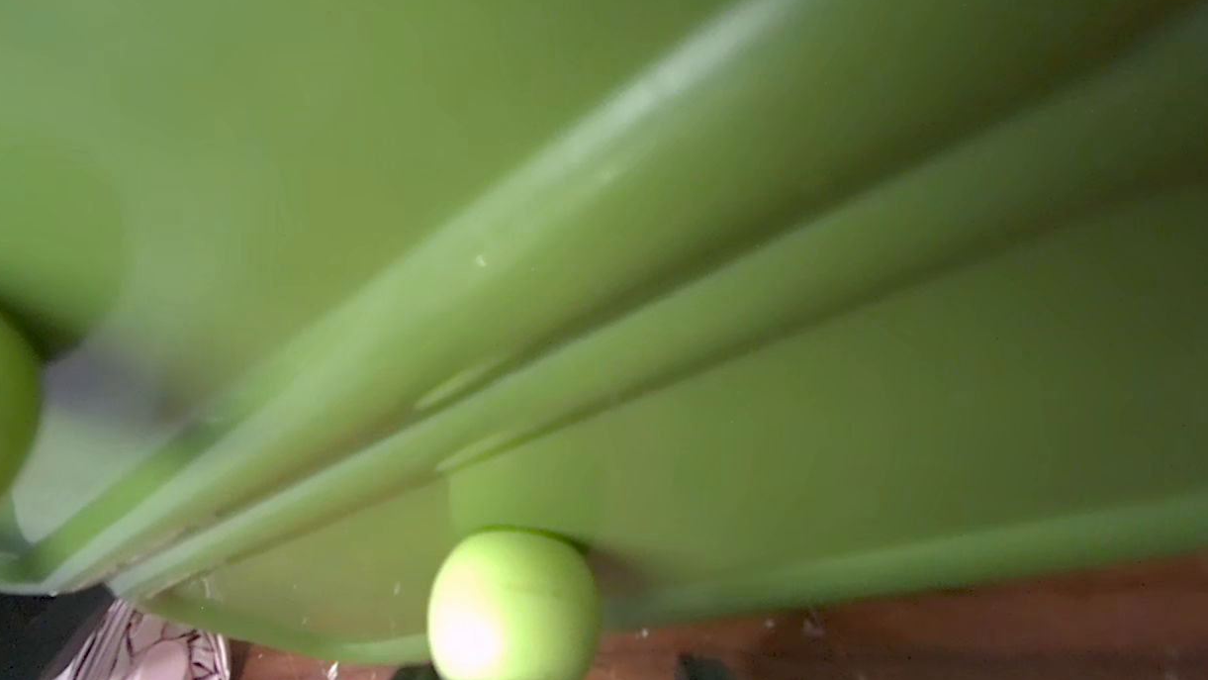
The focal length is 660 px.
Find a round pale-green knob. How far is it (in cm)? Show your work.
Location: (515, 594)
Edge pixels: (427, 623), (600, 623)
Size in pixels = 600 - 427 = 173 px
Actual size ~ 2.2 cm
Distance = focal length * actual size / size in pixels = 660 * 2.2 / 173 = 8.4 cm
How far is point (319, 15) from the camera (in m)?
0.039
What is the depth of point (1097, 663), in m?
0.077
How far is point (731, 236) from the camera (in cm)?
4.3
